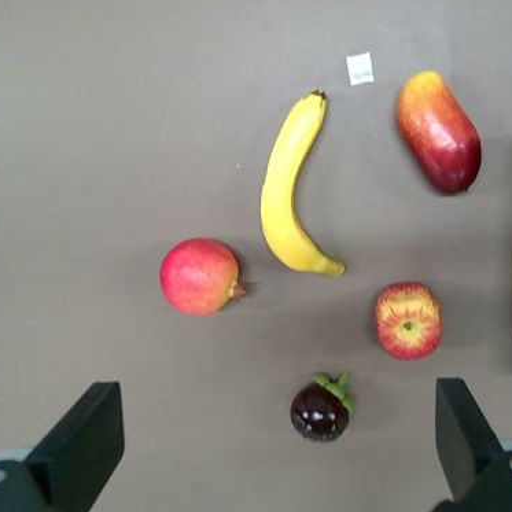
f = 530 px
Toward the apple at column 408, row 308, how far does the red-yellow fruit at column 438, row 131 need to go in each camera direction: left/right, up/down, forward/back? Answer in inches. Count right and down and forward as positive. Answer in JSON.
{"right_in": -1.0, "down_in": 6.6, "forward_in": 0.4}
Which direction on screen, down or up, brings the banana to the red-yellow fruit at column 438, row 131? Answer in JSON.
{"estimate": "up"}
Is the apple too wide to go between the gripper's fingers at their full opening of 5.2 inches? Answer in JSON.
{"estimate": false}
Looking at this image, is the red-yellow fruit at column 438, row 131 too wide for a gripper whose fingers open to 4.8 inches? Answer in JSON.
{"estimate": false}
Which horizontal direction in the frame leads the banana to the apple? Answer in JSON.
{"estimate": "right"}
